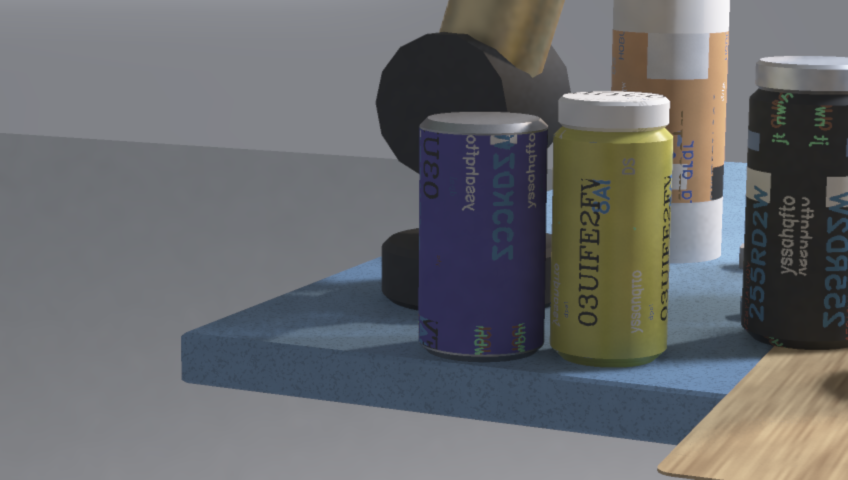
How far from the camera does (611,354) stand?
2.999ft

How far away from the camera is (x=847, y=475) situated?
74.2 centimetres

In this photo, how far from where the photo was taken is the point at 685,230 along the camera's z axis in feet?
3.912

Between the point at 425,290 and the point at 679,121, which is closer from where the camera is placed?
the point at 425,290

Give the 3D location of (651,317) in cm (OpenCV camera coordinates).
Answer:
(11.4, 3.9, 91.8)

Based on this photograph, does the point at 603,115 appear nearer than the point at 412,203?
Yes

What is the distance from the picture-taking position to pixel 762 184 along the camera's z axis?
950 mm

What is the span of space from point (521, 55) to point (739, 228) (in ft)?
1.179

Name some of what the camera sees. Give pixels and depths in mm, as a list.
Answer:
- jar [611,228]: 903 mm

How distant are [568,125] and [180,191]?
4581 mm

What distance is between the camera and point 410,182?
5.623m

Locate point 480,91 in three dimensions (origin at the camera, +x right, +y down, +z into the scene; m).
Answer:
(0.031, -0.083, 1.015)

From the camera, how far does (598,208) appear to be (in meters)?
0.903

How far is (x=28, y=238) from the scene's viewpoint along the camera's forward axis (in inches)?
182.57

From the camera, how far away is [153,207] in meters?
5.128

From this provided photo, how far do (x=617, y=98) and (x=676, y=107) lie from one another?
274 millimetres

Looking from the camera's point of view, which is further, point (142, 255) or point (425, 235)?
point (142, 255)

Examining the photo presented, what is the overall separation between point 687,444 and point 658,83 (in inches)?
17.18
